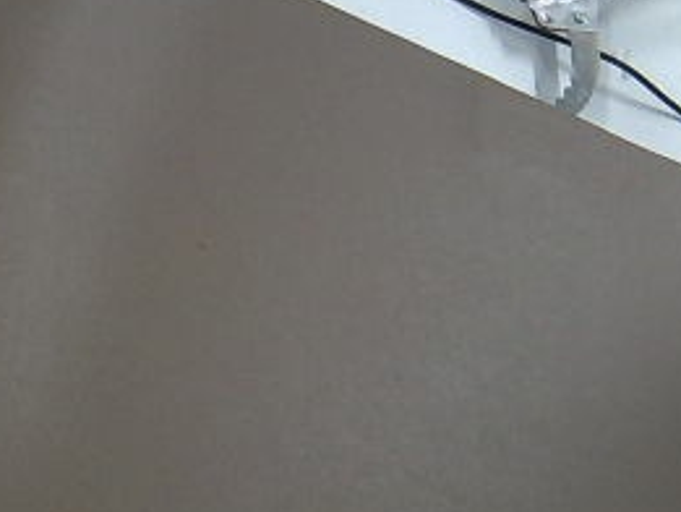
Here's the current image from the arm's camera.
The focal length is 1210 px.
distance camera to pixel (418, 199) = 41cm
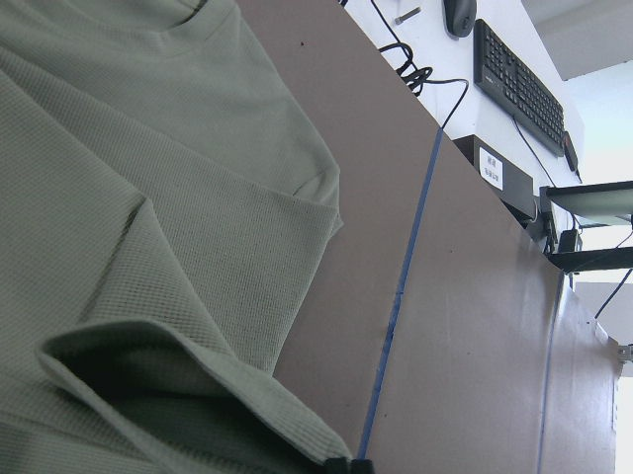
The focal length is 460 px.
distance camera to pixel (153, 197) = 30cm
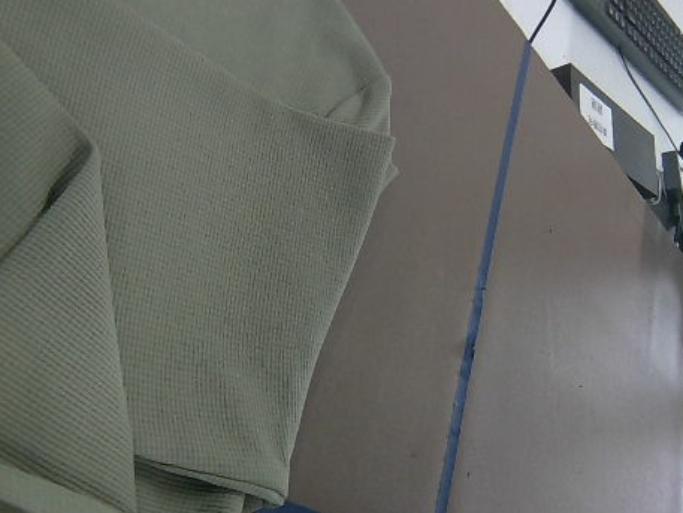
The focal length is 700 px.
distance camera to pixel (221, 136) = 32cm
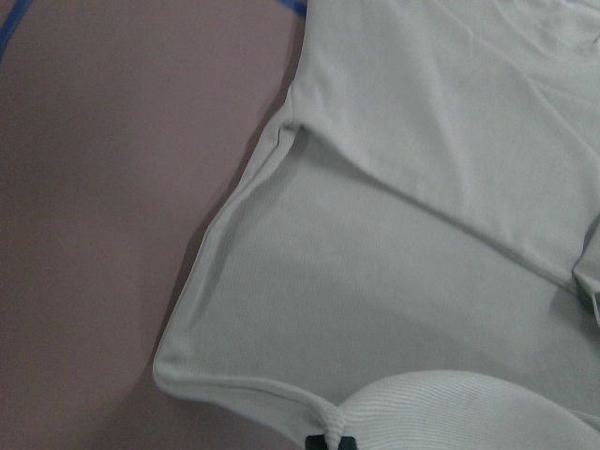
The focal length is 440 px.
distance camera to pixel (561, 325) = 42cm
